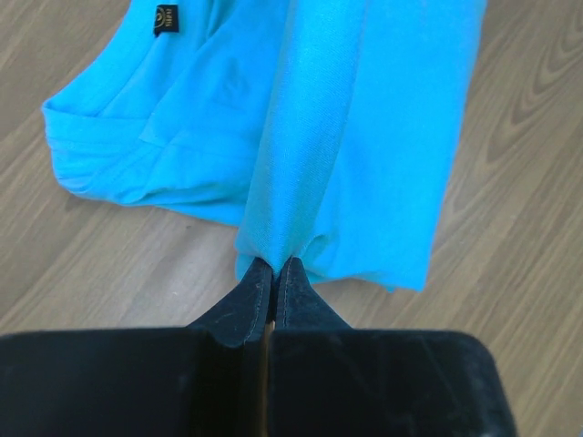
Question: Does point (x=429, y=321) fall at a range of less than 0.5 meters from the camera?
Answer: yes

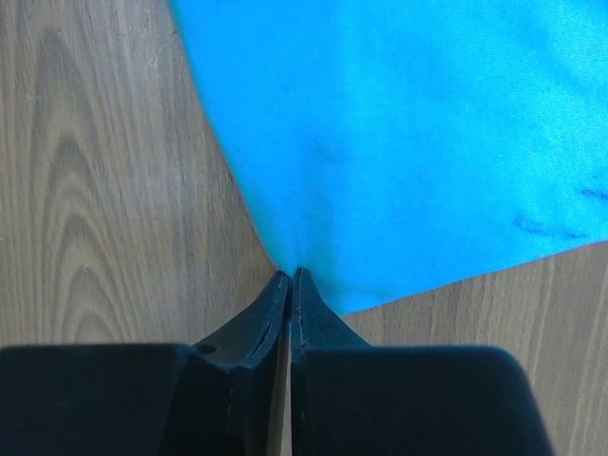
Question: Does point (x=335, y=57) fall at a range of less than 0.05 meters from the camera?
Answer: no

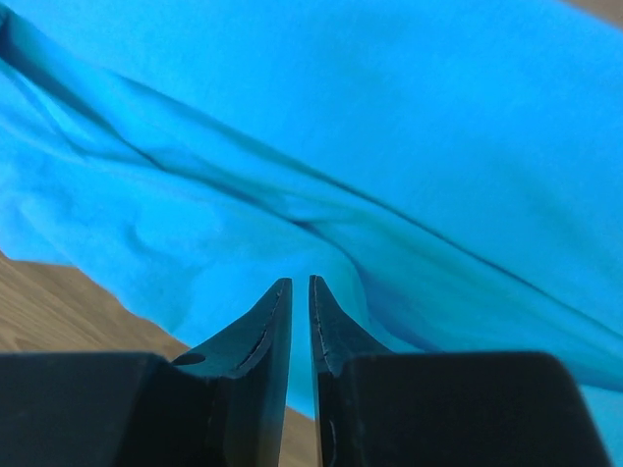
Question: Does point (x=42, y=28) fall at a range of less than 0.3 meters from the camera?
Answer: yes

